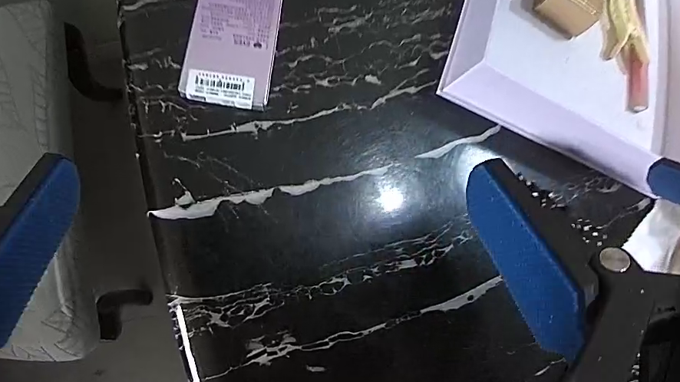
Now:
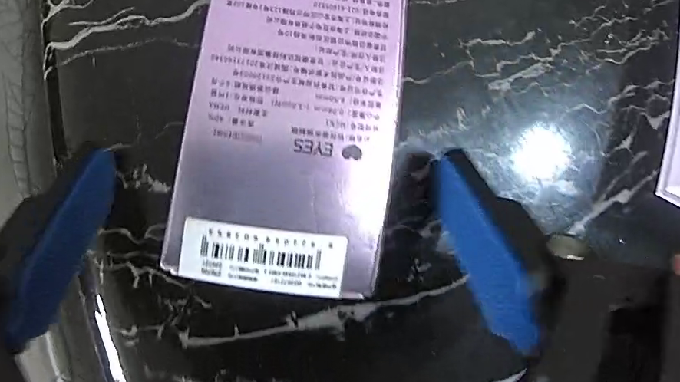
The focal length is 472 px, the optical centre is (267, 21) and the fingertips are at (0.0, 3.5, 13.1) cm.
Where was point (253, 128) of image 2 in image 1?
[218, 34]
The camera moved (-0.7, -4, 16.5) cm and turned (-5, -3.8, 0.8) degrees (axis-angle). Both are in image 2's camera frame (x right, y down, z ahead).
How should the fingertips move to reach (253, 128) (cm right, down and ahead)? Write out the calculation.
Match in image 1: (218, 34)
Lens distortion: small
Without the rotation = (218, 34) rotated by (5, 3.8, -0.8) degrees = (249, -7)
Shift in y = -7 - 128 = -135 px
Pixels from centre = -7 - 21 = -28 px
Depth = (focal length * move down - pixels from centre * move ahead) / shift = (472 * (-4) - (-28) * 16.5) / (-135) = (-1888 - (-462)) / (-135) = -1426 / (-135) = 10.6 cm
Right of the camera = (x - centre x) * depth / focal length = (253 - 267) * 10.6 / 472 = -0.3 cm
Down from the camera = (y - centre y) * depth / focal length = (128 - 21) * 10.6 / 472 = 2.4 cm
Offset = (right, down, depth) - fingertips = (-0.3, 2.4, 10.6) - (0.0, 3.5, 13.1) = (-0.3, -1.1, -2.5) cm
Would closing now pinch that exact spot? maybe
